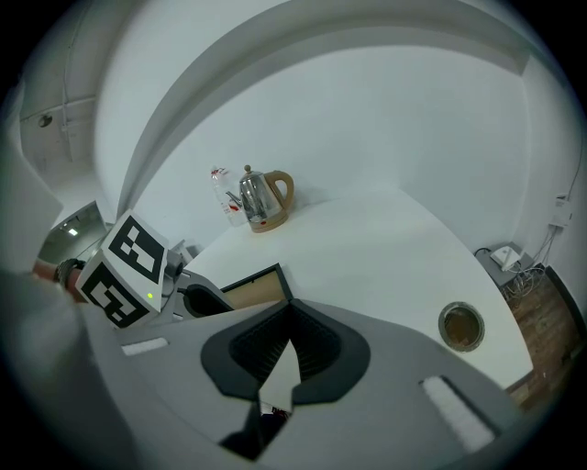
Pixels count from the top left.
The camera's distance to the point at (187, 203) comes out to 78 centimetres.
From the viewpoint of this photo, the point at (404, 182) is 43 centimetres away.
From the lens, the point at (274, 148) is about 49 centimetres away.
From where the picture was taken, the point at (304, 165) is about 50 centimetres away.
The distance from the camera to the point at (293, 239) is 38 centimetres.
